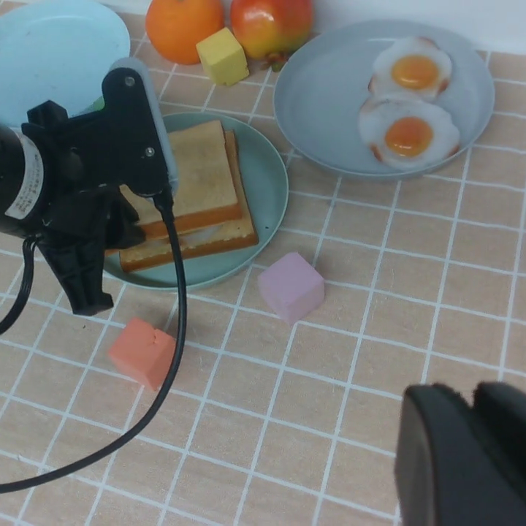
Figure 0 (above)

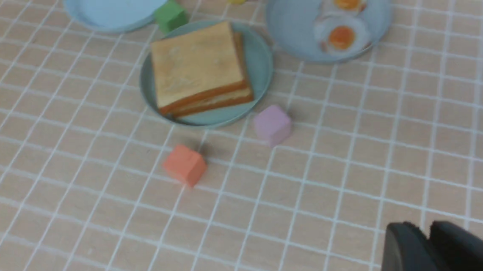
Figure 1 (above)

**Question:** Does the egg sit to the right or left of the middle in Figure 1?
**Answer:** right

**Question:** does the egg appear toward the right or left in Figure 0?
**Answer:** right

